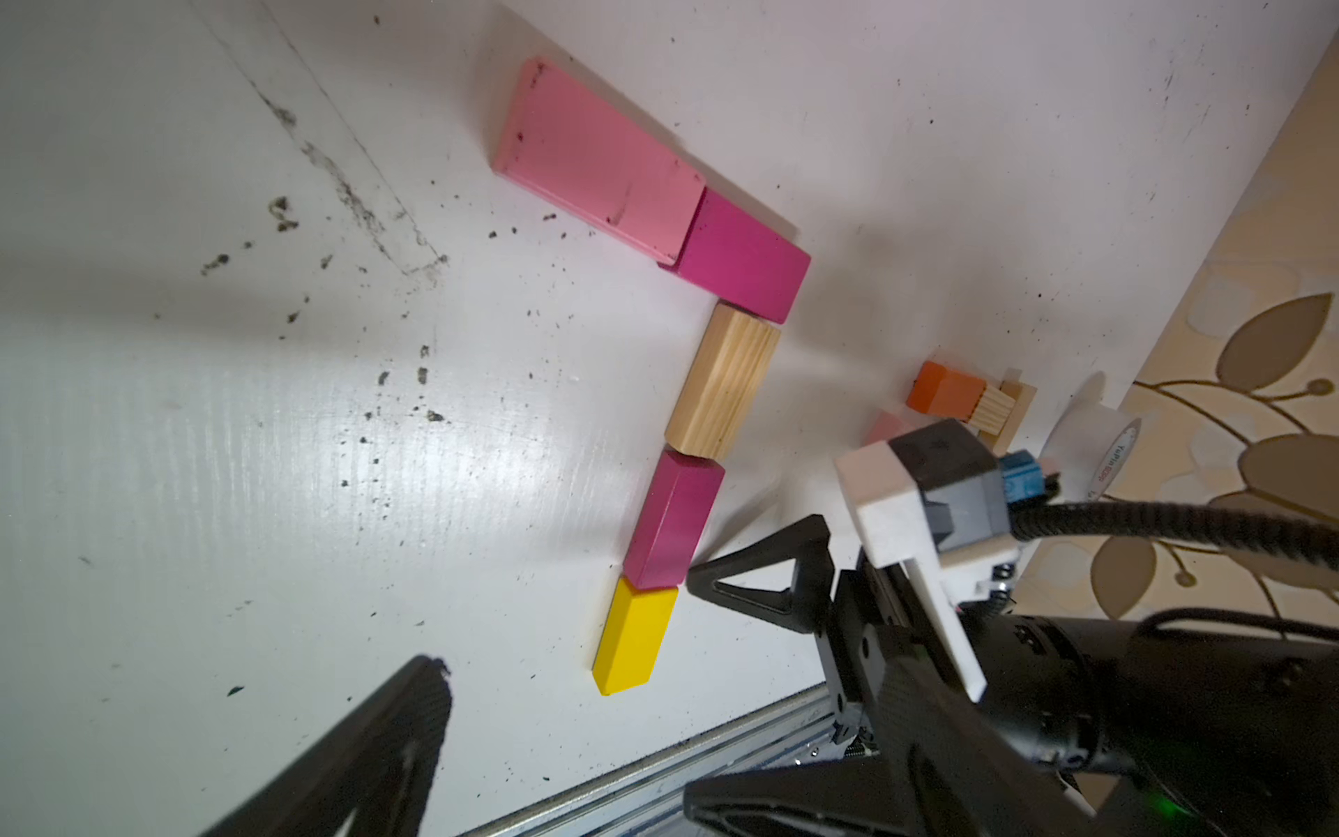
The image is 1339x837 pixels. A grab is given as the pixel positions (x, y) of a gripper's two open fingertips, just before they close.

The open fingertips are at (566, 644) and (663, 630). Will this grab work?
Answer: No

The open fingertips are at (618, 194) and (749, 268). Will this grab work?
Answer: No

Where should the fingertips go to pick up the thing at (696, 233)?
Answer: [[648, 410], [745, 429]]

